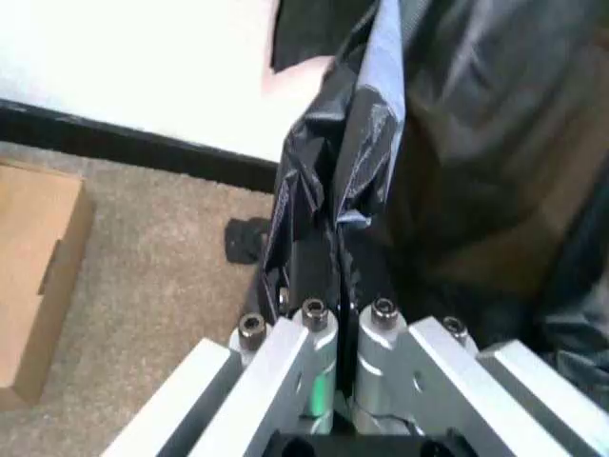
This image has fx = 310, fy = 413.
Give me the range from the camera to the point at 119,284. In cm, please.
About 38.4 centimeters.

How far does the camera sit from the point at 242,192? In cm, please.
It's about 51.2 centimeters away.

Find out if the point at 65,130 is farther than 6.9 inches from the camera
Yes.

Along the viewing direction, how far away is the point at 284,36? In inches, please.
About 11.9 inches from the camera.

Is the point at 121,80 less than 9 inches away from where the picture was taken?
No.

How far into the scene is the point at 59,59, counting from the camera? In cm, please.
Looks like 36.2 centimeters.

